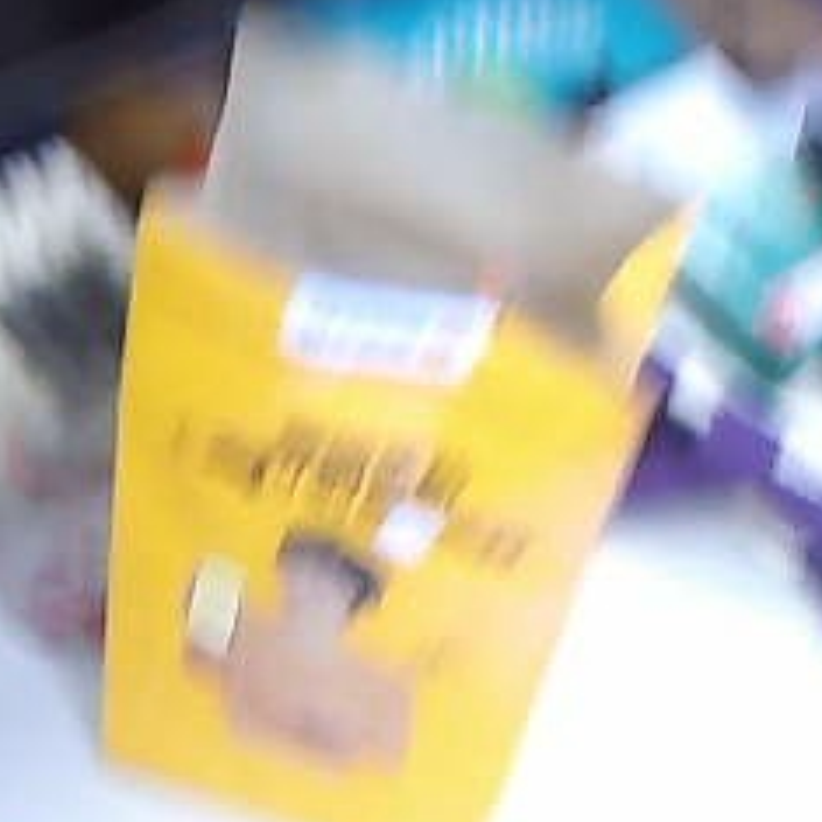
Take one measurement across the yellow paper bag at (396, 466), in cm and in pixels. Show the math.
Physical span ≈ 14.5 cm
Edge pixels: (125, 360), (594, 544)
Apparent span = sqrt((594 - 125)^2 + (544 - 360)^2) = 504 px
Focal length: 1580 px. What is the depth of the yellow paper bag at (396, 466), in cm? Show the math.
Distance from the camera = focal length * physical span / apparent span = 1580 * 14.5 / 504 = 45.5 cm
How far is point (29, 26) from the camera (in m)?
0.582
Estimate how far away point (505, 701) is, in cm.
51.9
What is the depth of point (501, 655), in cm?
50.2
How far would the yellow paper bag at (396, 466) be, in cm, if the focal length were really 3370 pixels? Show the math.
Distance from the camera = focal length * physical span / apparent span = 3370 * 14.5 / 504 = 97.0 cm
